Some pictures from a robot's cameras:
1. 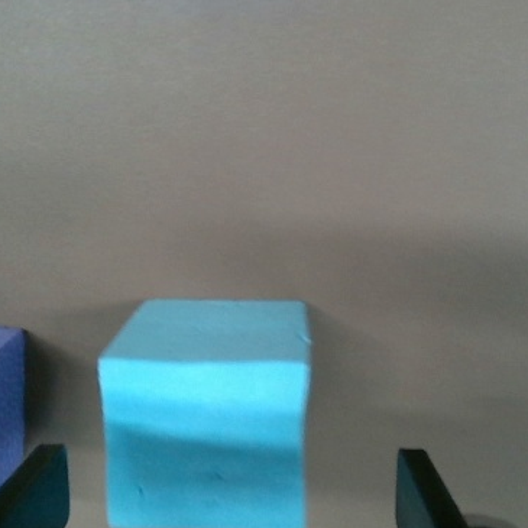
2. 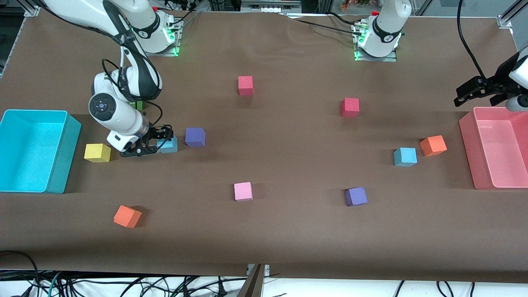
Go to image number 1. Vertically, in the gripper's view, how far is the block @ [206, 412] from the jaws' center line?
1.3 centimetres up

